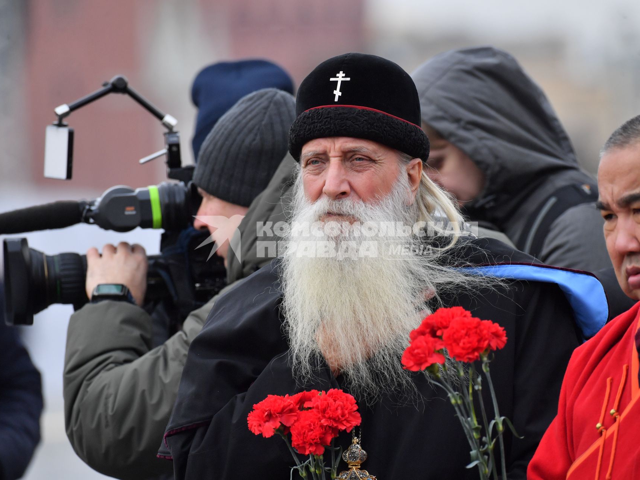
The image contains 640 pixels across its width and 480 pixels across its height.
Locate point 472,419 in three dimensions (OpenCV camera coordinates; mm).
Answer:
(296, 348, 3298)

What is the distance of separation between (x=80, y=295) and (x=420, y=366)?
336cm

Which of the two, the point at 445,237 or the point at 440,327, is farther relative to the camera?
the point at 445,237

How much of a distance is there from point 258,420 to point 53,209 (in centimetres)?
311

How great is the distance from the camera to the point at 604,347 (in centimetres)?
390

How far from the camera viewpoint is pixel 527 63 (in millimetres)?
45050

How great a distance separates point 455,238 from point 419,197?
38 centimetres

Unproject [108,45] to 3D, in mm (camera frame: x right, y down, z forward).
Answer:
(-4912, -4525, 39604)

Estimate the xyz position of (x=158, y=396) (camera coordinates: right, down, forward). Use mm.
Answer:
(-530, 515, 5606)

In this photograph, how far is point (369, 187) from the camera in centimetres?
513

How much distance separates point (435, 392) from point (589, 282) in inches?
23.9

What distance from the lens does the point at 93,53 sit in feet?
129

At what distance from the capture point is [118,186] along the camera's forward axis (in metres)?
6.67

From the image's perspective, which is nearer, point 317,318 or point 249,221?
point 317,318

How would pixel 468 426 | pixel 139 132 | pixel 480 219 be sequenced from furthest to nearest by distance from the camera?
1. pixel 139 132
2. pixel 480 219
3. pixel 468 426

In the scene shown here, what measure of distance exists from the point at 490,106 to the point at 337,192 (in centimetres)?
282

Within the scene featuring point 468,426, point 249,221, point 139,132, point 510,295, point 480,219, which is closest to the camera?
point 468,426

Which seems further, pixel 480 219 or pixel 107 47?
pixel 107 47

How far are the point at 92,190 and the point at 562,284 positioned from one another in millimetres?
31357

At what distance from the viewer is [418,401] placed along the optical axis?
4.61 m

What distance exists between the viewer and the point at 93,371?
5.91m

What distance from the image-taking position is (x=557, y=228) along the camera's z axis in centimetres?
657

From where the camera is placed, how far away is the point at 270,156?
6.81 meters
